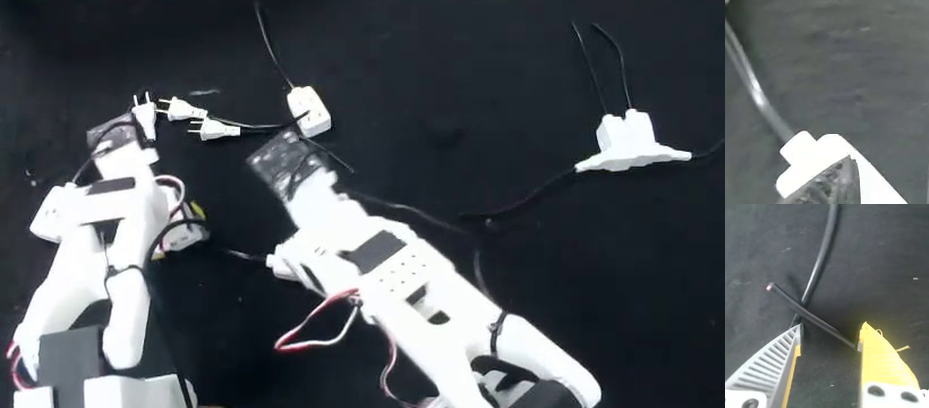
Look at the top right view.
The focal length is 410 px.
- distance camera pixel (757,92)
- 16.9 centimetres from the camera.
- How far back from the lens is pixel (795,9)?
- About 17.0 centimetres.
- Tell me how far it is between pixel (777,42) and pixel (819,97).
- Best guess: 2.8 centimetres.
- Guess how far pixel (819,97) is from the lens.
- About 16.6 centimetres.
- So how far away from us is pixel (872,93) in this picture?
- Looks like 16.4 centimetres.
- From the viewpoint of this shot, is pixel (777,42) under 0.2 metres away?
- yes
